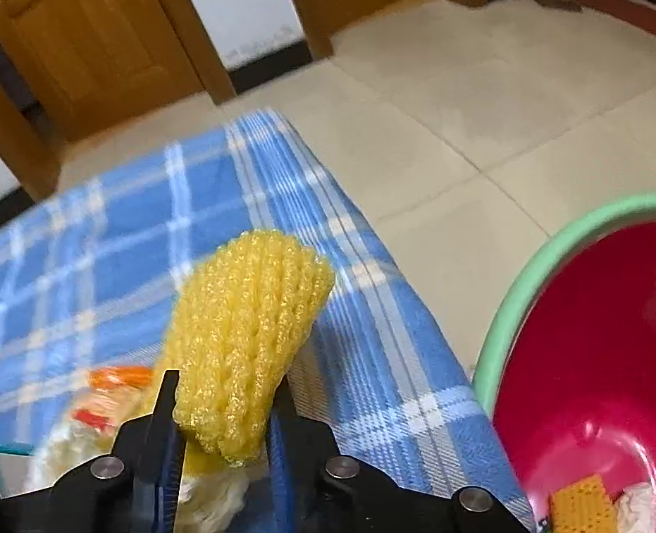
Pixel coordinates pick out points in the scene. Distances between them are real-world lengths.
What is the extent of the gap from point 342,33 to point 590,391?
1.944m

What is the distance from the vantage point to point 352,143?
4.092 ft

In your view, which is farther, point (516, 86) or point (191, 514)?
point (516, 86)

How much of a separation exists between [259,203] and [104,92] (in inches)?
74.28

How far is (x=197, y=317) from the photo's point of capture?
0.375 feet

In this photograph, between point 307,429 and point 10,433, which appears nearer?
point 307,429

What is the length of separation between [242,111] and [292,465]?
1.631 meters

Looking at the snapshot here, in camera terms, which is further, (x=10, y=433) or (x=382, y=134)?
(x=382, y=134)

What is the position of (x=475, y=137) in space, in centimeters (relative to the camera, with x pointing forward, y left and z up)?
(113.7, -42.5, 35.2)

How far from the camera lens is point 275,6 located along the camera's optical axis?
1463mm

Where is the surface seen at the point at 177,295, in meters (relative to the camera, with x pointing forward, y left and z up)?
(0.210, 0.076, -0.015)

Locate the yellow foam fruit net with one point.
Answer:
[250,335]

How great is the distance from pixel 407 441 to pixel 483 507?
75mm

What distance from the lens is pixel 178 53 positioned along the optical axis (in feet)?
5.275

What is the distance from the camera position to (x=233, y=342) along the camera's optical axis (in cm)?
10.5

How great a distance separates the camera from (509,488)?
0.123 metres

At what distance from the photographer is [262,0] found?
1.428 meters

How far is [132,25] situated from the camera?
1479 mm
